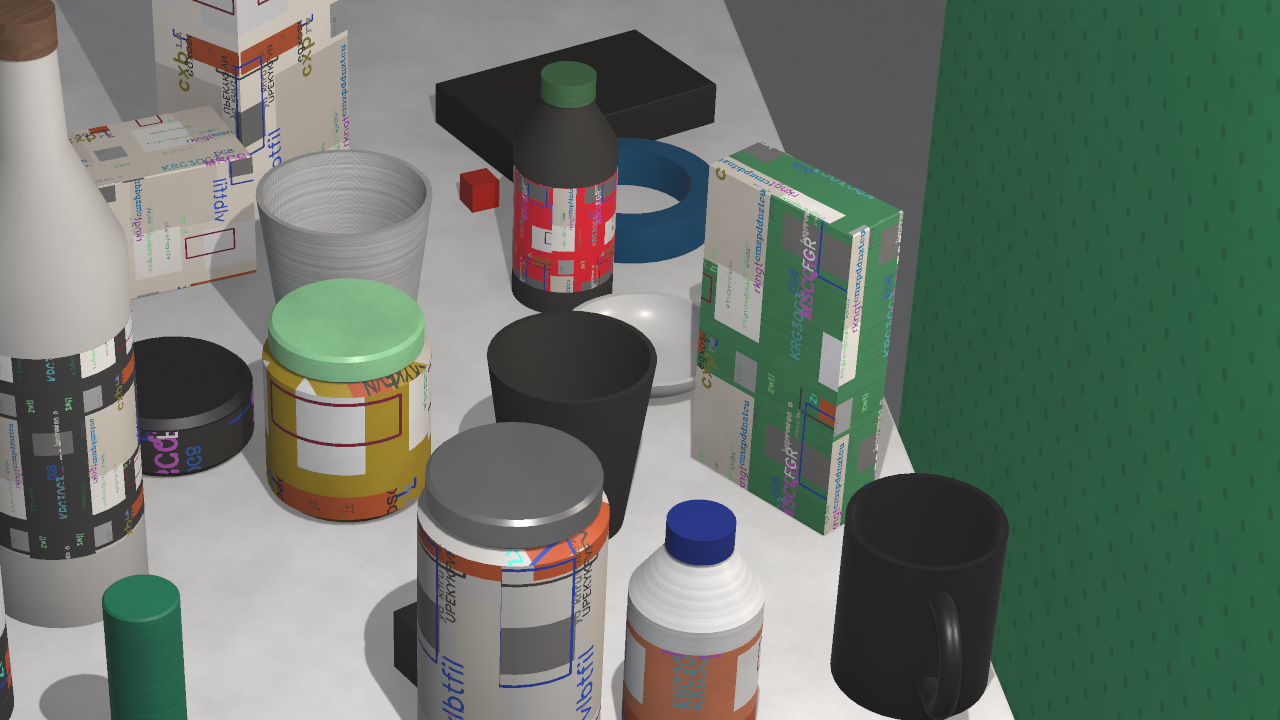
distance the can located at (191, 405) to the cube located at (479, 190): 0.30 metres
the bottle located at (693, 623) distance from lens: 1.18 metres
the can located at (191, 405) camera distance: 1.40 metres
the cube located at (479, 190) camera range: 1.63 metres
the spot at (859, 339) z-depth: 1.33 metres
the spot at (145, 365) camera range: 1.42 metres
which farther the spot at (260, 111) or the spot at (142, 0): The spot at (142, 0)
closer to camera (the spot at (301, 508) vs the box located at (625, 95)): The spot at (301, 508)
